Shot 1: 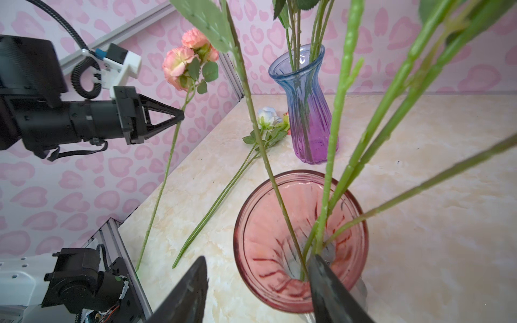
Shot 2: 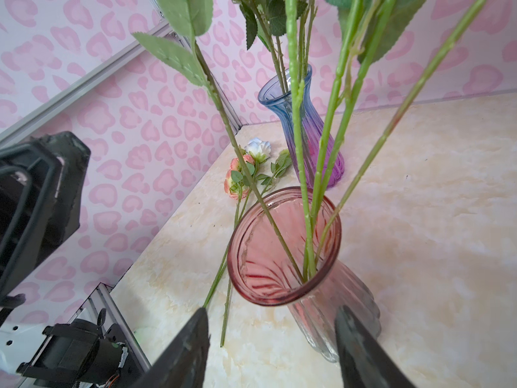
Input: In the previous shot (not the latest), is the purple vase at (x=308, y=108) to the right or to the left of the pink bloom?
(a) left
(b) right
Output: (b)
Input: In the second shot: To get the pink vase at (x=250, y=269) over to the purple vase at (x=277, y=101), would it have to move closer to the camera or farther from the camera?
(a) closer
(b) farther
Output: (b)
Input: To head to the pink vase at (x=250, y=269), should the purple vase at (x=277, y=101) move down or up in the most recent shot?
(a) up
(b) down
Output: (b)
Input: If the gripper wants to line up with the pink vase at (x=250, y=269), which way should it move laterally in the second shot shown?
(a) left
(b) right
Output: (a)
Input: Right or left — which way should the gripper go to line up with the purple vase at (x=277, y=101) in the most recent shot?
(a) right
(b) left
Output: (a)
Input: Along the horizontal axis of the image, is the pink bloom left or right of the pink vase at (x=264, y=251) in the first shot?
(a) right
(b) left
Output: (b)
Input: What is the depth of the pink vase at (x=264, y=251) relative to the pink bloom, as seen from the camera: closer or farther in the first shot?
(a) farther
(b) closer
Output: (b)
